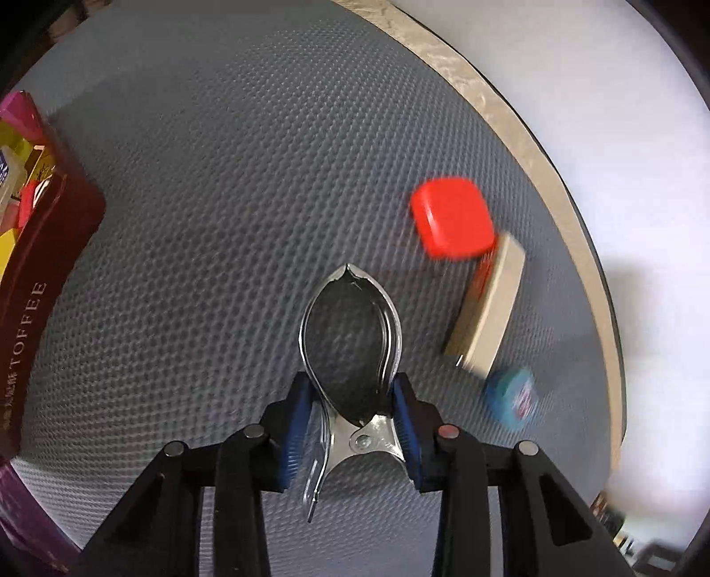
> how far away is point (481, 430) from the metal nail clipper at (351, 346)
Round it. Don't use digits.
nine centimetres
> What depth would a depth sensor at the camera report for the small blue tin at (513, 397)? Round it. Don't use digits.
twelve centimetres
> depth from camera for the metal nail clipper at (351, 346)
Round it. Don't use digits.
eleven centimetres
